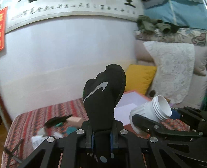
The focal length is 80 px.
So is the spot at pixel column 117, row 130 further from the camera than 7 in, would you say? No.
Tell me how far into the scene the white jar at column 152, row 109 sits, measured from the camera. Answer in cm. 12.3 cm.
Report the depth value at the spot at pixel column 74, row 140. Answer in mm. 55 mm.
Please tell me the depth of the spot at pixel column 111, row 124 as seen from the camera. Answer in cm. 7.5 cm.
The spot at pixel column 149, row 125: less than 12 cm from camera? Yes.
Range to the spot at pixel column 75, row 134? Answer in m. 0.063 m.
